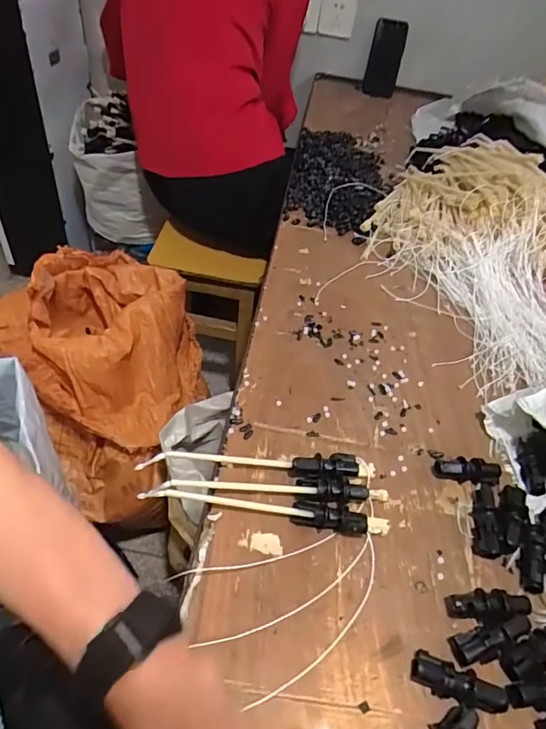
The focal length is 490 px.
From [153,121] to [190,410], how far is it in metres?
0.645

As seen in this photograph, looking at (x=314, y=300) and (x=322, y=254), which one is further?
(x=322, y=254)

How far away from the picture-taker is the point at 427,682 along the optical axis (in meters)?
0.362

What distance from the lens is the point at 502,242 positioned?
718 millimetres

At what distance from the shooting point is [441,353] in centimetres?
62.2

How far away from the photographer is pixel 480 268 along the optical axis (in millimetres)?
716

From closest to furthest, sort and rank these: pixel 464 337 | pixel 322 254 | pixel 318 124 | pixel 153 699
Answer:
pixel 153 699, pixel 464 337, pixel 322 254, pixel 318 124

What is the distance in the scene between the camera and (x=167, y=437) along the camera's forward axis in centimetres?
75.1

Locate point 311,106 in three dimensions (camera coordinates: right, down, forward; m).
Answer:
(0.091, -0.607, 1.155)

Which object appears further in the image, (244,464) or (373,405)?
(373,405)

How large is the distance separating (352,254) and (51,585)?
0.619 meters

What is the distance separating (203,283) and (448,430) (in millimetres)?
637

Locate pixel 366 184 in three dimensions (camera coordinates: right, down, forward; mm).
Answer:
(170, -329, 896)

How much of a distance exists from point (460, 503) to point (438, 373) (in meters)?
0.172

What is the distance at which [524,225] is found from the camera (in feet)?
2.321

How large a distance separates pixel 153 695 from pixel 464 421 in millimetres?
428

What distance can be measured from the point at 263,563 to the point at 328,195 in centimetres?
64.0

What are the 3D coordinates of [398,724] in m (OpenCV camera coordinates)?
(0.090, 0.259, 0.353)

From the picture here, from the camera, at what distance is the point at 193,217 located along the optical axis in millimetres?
1008

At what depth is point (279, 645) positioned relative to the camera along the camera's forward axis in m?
0.375

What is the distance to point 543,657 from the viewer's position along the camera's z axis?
1.257 ft

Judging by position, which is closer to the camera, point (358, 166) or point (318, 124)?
point (358, 166)

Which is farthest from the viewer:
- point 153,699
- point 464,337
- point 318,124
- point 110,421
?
point 318,124
